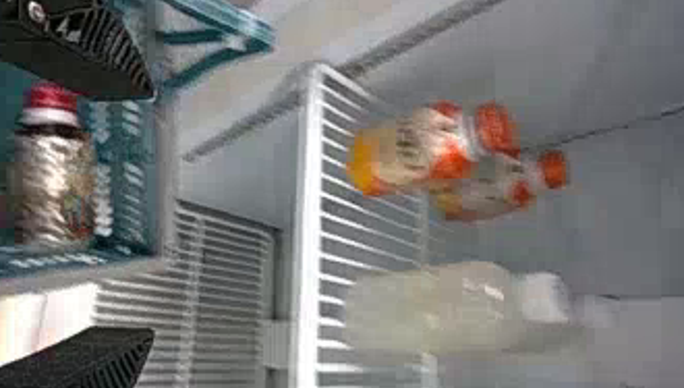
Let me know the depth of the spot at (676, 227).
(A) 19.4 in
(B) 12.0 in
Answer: (A) 19.4 in
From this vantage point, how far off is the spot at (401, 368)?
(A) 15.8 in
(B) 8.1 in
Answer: (A) 15.8 in
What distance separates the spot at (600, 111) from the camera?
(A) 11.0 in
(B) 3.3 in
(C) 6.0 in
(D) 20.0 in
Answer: (D) 20.0 in
